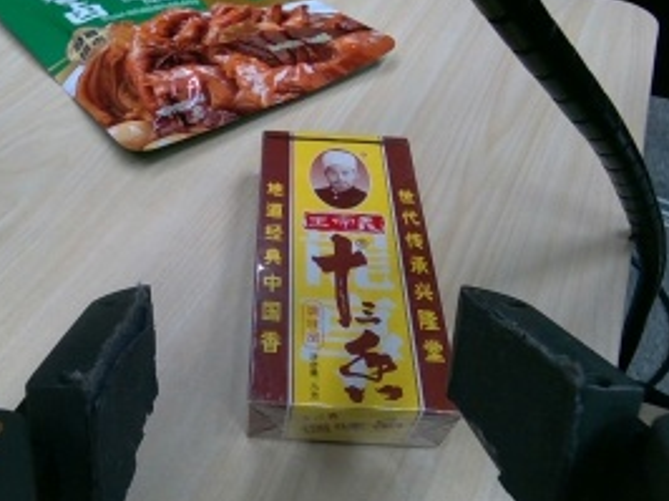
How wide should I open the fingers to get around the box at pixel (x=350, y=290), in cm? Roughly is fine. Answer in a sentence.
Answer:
The box at pixel (x=350, y=290) measures 6 centimetres across.
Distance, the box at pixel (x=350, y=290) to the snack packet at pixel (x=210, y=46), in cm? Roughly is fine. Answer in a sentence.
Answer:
The straight-line distance between the box at pixel (x=350, y=290) and the snack packet at pixel (x=210, y=46) is 17 centimetres.
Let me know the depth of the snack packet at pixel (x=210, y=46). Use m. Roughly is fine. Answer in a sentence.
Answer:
The camera sees the snack packet at pixel (x=210, y=46) at a depth of 0.28 metres.
